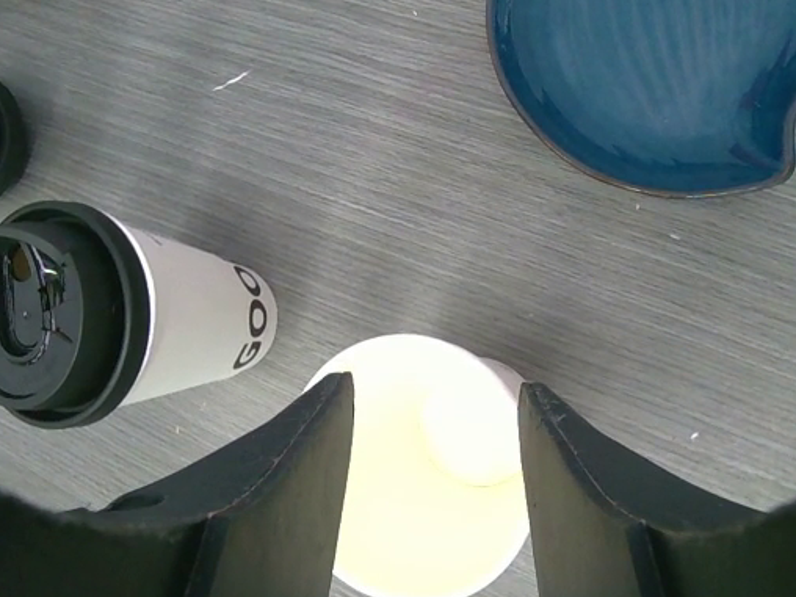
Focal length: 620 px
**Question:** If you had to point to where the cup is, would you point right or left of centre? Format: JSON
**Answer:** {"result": "left"}

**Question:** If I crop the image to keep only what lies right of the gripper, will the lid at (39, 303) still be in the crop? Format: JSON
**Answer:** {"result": "no"}

